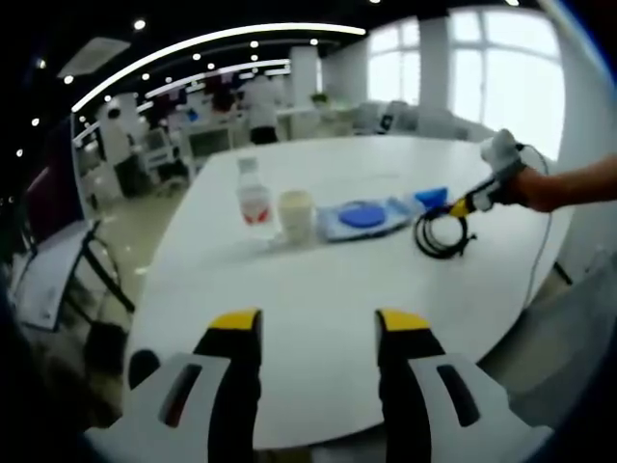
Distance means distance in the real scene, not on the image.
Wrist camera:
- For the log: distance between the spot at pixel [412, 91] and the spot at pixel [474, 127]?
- 1.412 meters
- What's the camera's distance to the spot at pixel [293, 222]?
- 0.362 meters
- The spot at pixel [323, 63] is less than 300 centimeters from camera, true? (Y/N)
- N
